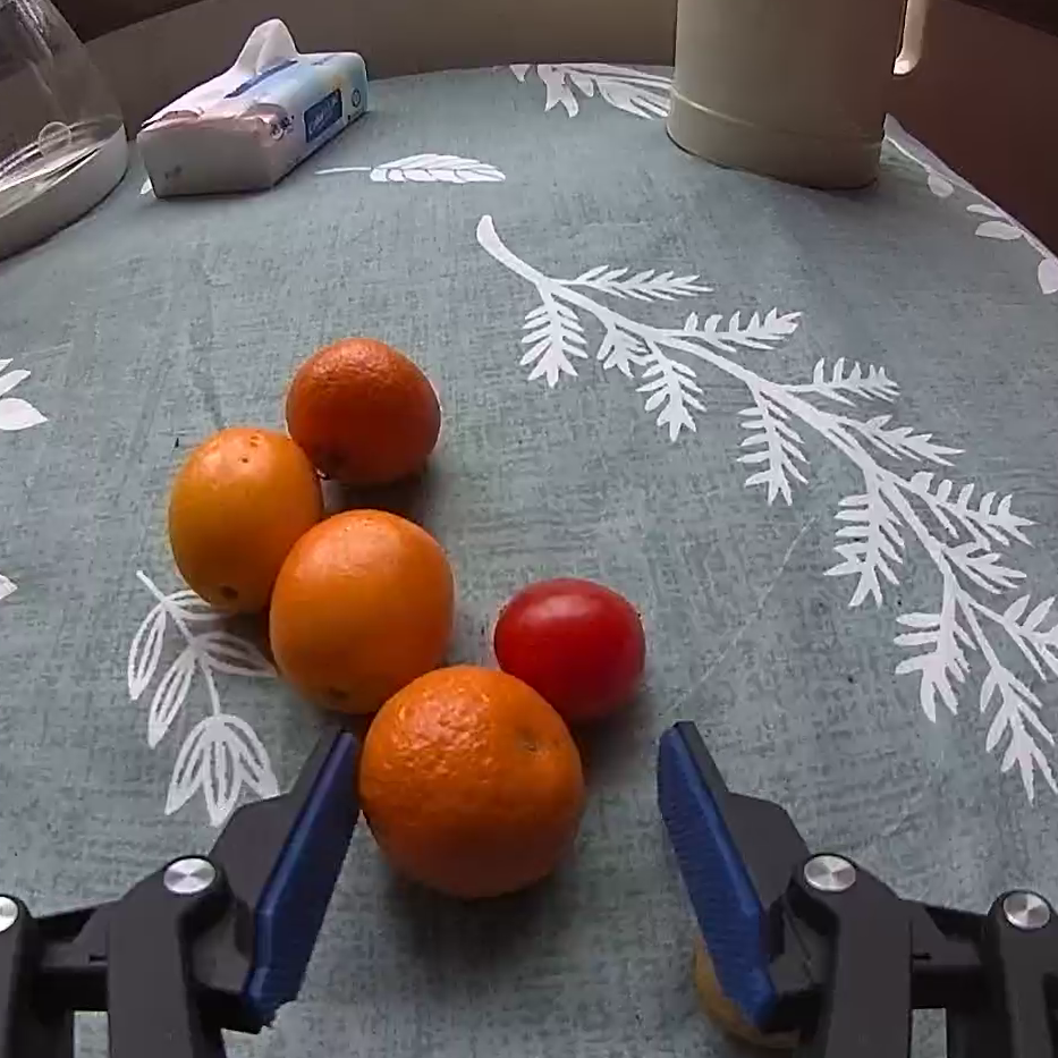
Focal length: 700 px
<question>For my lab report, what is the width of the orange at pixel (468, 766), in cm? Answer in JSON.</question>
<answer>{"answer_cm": 3.6}</answer>
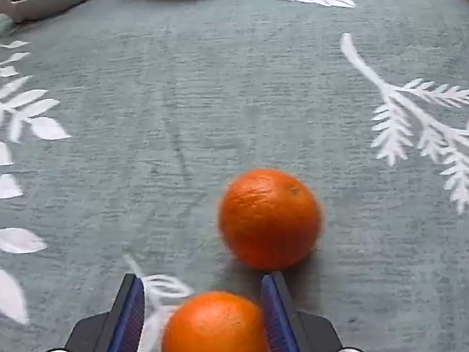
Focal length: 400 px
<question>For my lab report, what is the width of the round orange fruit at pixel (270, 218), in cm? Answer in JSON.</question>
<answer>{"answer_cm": 3.6}</answer>
